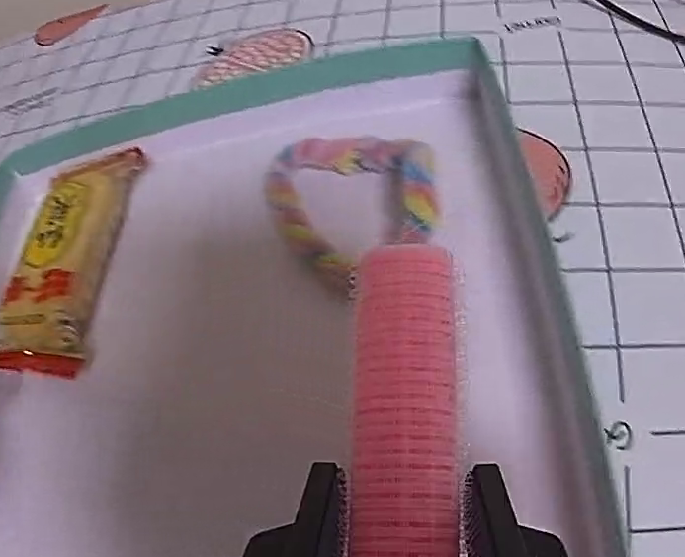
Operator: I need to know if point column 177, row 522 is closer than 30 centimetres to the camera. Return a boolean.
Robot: True
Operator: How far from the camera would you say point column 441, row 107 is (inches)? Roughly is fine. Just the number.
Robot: 10
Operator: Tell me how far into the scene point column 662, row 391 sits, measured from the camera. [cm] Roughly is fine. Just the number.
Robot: 16
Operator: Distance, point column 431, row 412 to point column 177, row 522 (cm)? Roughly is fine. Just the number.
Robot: 11
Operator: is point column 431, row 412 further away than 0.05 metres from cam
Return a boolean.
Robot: True
